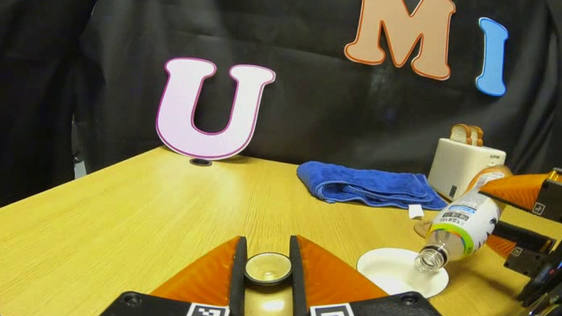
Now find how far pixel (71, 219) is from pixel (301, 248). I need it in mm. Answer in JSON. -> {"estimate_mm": 288}
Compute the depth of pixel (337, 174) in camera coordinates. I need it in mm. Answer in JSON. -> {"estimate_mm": 547}
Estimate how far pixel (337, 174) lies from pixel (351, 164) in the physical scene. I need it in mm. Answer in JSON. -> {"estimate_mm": 217}
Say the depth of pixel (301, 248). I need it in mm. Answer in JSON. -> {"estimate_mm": 154}
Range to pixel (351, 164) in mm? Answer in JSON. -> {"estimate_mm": 744}
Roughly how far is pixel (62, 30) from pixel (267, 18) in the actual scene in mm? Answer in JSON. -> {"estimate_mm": 597}
